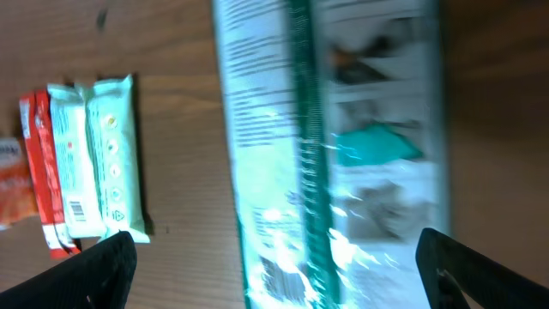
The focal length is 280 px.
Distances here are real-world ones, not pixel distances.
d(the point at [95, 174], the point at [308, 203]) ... 16.9 cm
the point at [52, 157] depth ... 25.0 cm
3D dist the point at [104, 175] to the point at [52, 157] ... 7.6 cm
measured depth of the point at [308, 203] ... 17.4 cm
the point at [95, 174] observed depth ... 21.9 cm
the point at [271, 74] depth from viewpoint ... 17.5 cm
